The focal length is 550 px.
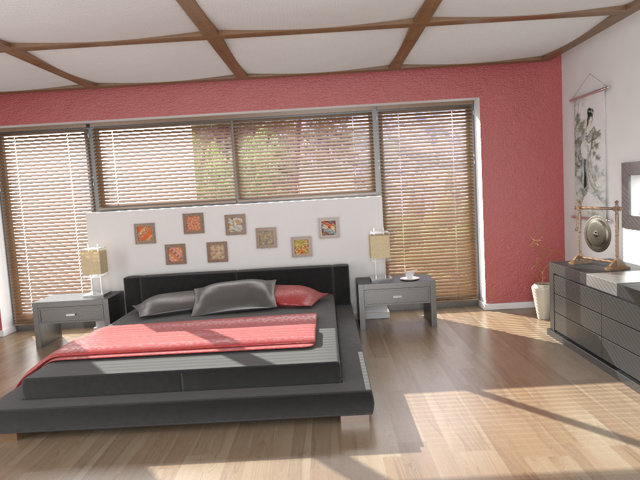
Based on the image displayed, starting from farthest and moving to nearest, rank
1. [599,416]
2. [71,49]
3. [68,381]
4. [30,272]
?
[30,272] → [71,49] → [68,381] → [599,416]

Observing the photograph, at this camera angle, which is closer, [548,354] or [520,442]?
[520,442]

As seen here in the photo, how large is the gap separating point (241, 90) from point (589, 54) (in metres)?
3.15

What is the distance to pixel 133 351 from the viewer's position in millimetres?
3533

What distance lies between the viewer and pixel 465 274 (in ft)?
18.8

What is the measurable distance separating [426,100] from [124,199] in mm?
3196

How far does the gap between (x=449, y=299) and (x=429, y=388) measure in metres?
2.33

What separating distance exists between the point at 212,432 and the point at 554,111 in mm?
4362

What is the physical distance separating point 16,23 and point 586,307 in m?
4.04

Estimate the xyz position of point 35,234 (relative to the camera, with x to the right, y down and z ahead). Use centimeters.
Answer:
(-293, -5, 571)

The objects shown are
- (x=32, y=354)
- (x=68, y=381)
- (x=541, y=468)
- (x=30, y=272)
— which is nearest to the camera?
(x=541, y=468)

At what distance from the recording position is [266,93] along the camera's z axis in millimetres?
5395

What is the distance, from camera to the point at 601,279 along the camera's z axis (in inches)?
144

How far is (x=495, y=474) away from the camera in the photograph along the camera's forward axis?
8.04 feet

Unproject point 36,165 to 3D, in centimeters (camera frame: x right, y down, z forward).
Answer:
(-289, -76, 565)

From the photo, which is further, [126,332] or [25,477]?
[126,332]

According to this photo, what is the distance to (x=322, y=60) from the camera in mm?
4420

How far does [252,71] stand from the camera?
4941 mm

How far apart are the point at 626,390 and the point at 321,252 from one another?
9.51ft

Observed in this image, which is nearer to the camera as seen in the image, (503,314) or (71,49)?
(71,49)

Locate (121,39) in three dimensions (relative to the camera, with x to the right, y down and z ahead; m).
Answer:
(-1.32, -1.33, 3.68)

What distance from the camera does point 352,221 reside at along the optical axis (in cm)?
540

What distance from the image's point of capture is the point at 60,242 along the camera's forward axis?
5725mm
